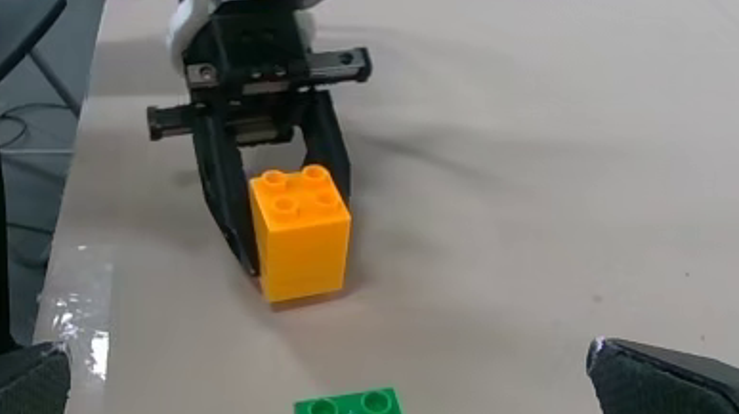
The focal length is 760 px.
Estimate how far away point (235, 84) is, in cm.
28.8
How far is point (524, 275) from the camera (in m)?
0.293
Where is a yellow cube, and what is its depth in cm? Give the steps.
Pixel: (300, 216)
Endpoints: (296, 174), (311, 294)
Apparent size = √((311 - 296)² + (294 - 174)²) = 121 px
Real size ≈ 4.4 cm
Depth = focal length × real size / apparent size = 760 × 4.4 / 121 = 27.6 cm
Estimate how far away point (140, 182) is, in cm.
34.8
